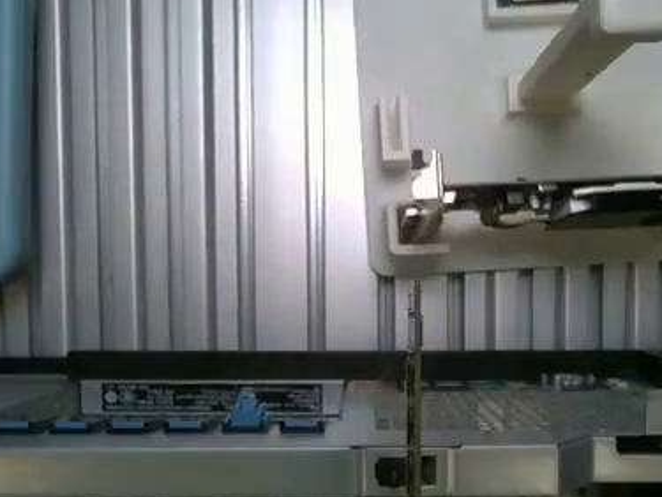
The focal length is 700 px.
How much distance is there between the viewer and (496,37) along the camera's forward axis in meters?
0.386

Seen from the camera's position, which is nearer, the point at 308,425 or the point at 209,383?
the point at 308,425

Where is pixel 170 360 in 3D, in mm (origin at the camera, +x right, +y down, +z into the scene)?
(-87, 61, 378)

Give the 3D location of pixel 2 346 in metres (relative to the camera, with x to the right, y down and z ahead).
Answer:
(-0.185, 0.056, 0.396)

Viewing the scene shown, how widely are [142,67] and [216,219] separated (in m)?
0.094

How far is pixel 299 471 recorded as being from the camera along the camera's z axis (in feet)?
0.717

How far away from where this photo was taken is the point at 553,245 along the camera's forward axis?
0.381 meters

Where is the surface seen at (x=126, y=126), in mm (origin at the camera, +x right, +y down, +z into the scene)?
(-113, -67, 400)

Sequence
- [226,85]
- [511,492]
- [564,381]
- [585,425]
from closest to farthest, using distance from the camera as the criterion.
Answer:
[511,492] → [585,425] → [564,381] → [226,85]

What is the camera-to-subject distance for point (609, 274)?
15.21 inches

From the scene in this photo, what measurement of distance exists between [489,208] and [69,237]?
0.764 feet

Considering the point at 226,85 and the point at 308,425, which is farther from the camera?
the point at 226,85

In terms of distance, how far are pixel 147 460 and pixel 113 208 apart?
207 millimetres

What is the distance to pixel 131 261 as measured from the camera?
0.395m

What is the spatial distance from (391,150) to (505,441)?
0.200 metres

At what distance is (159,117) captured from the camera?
40.0 cm

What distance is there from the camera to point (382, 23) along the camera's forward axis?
0.391 m

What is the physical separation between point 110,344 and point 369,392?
6.06 inches

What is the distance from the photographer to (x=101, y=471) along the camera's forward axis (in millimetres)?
221

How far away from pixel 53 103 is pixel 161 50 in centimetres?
6.7

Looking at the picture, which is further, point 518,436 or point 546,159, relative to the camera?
point 546,159

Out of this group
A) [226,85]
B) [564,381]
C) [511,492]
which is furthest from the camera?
[226,85]

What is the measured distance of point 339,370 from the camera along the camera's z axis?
0.373 metres
